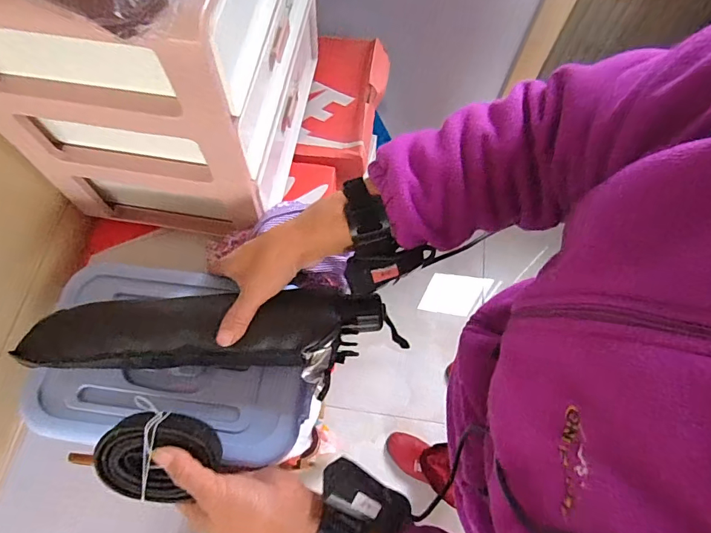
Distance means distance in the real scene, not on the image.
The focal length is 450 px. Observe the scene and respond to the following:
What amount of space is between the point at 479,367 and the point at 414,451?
93.6 cm

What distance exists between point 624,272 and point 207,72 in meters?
0.294

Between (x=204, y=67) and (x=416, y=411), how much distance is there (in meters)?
1.261

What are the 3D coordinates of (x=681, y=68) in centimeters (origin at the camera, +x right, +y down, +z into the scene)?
(18.6, -11.3, 26.3)

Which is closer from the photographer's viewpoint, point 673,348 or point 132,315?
point 673,348

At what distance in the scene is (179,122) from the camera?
1.183 ft

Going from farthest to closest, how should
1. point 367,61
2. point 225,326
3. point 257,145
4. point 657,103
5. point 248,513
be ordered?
point 367,61
point 257,145
point 225,326
point 248,513
point 657,103

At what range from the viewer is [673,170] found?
23.1cm

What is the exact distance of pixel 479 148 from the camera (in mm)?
360

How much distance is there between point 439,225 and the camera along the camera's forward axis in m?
0.384

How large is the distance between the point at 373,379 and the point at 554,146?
1.167 metres

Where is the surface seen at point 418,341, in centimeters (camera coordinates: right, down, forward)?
(20.4, 24.3, 146.8)

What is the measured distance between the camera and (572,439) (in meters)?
0.240

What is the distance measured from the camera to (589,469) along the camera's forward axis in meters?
0.220

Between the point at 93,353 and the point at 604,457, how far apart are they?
40.6 centimetres

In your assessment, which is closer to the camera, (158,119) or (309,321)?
(158,119)

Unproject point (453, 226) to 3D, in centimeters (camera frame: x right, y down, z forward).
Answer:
(8.5, -3.5, 39.3)

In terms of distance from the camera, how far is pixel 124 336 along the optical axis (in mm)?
412

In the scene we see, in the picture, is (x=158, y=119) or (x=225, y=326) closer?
(x=158, y=119)

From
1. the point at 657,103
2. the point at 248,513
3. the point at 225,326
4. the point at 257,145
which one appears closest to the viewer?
the point at 657,103

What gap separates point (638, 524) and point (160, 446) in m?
0.339

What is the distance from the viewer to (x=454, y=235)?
0.401 m

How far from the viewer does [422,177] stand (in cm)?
36.3
